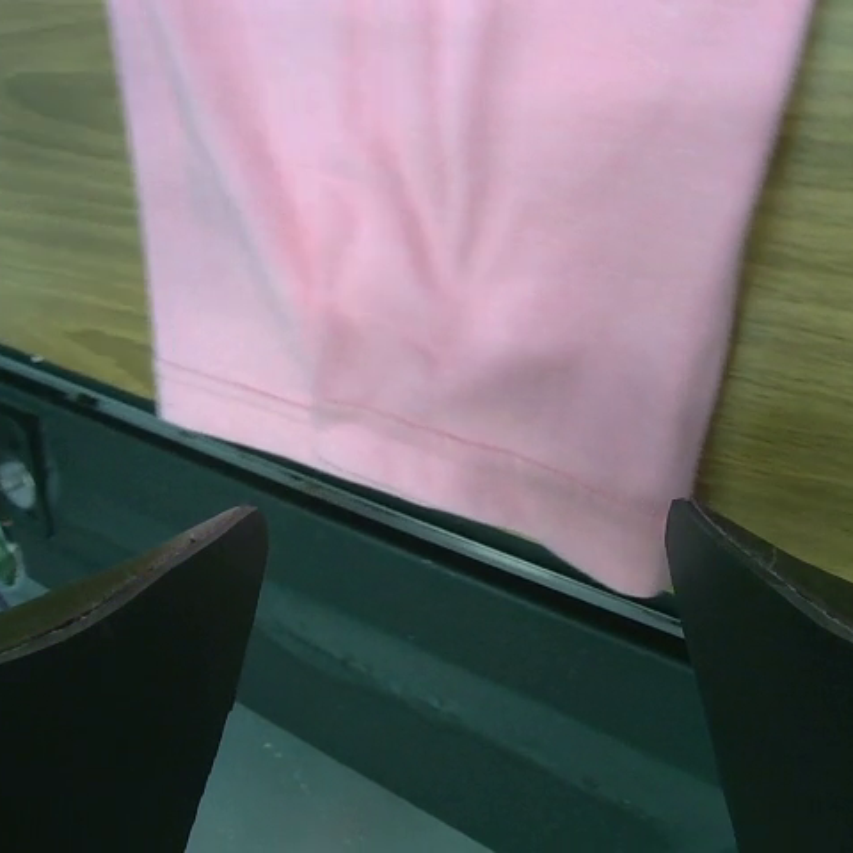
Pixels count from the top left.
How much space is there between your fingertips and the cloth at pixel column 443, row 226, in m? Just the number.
0.079
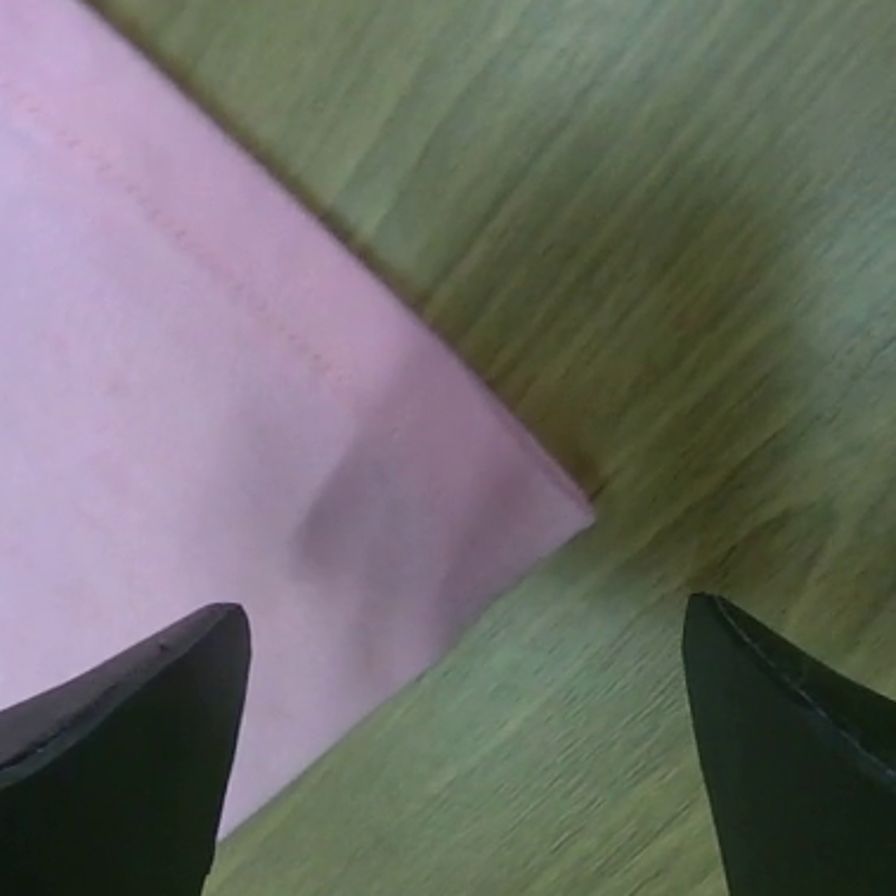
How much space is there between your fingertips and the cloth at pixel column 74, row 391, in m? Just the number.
0.078
